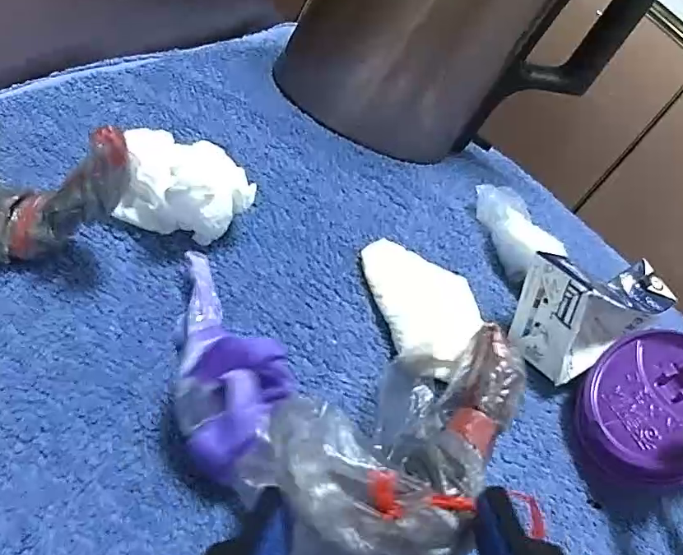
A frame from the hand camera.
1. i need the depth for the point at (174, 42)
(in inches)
13.2 inches
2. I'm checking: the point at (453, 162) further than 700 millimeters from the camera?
nope
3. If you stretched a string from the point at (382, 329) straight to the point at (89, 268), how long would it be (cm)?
11.8 centimeters
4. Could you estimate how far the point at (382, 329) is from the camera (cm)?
20.7 centimeters
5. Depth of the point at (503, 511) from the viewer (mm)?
98 millimeters
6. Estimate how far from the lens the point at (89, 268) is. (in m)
0.165 meters
